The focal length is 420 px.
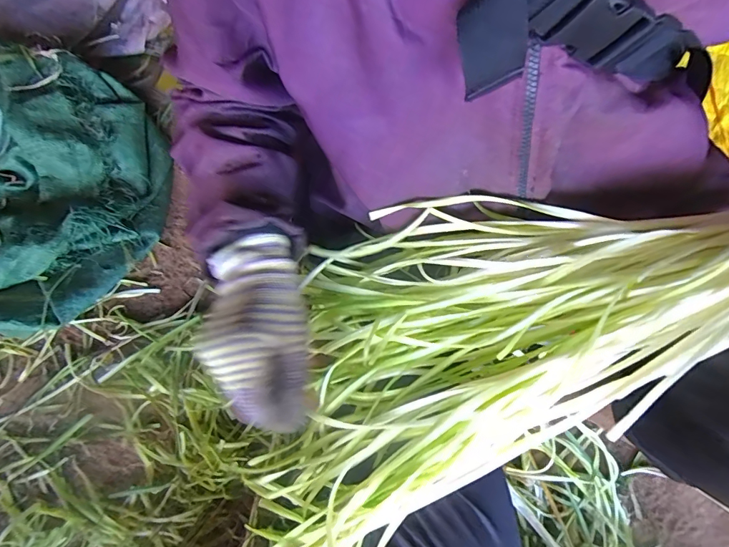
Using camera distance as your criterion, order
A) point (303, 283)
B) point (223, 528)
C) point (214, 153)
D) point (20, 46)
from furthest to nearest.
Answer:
point (20, 46)
point (223, 528)
point (303, 283)
point (214, 153)

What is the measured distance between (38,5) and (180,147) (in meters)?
0.766

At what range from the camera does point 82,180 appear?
67.9 cm

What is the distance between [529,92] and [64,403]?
67.0 cm

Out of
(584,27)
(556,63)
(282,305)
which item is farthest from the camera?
(282,305)

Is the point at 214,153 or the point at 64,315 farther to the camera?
the point at 64,315

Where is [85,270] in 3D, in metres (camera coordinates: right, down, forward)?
(-0.416, -0.004, 0.624)

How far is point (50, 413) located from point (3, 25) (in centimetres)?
69.9

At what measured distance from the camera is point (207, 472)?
21.09 inches

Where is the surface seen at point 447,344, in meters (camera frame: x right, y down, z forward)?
(0.064, 0.055, 0.326)

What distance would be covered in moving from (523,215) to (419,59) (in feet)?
0.491

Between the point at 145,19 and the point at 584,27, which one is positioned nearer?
the point at 584,27

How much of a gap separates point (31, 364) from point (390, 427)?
0.568 m

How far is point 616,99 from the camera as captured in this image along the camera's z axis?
0.901ft

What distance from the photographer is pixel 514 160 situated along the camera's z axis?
11.94 inches

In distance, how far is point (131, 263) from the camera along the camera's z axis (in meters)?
0.650

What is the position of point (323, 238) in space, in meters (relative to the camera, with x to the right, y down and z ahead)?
(-0.041, -0.034, 0.411)

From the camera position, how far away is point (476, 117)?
287mm

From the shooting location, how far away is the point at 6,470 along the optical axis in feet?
1.786

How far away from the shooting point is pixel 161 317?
2.074 feet

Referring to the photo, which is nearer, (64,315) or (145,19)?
(64,315)

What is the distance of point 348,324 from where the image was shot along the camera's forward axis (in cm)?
36.7

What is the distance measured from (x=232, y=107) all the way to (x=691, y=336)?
0.374 metres
